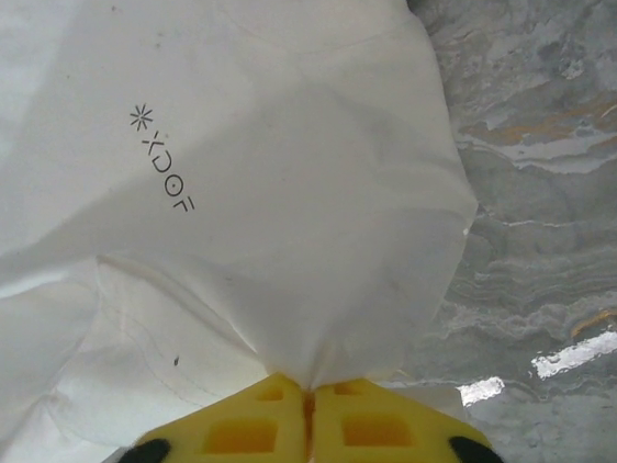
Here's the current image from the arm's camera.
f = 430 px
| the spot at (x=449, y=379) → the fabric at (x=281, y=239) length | 11.9 cm. |
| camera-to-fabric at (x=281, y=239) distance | 25.1 cm. |
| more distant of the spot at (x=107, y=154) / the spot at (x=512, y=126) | The spot at (x=107, y=154). |
